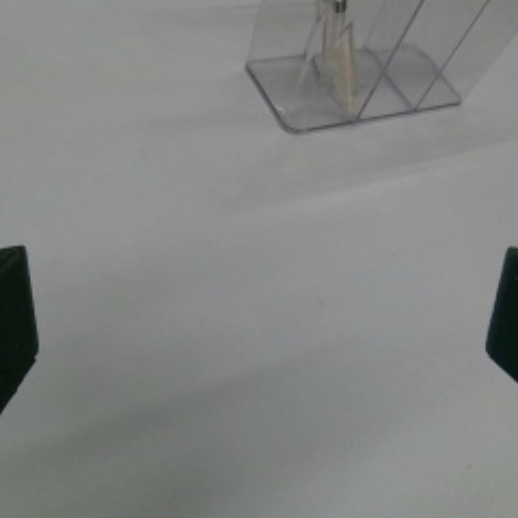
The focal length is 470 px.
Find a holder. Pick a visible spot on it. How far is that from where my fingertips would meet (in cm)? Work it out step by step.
Where the fingertips would meet: pixel (272, 267), depth ≈ 11.2 cm
Holder: pixel (352, 59), depth ≈ 21.3 cm
Forward = object depth − fingertip depth = 21.3 − 11.2 = 10.1 cm
Right of the fingertips ≈ 4.6 cm
Down from the fingertips ≈ -9.3 cm
Distance = √(forward² + right² + down²) = √(10.1² + 4.6² + (-9.3)²) = 14.5 cm
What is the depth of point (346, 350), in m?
0.187
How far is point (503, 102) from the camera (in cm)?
29.6
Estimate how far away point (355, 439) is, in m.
0.170
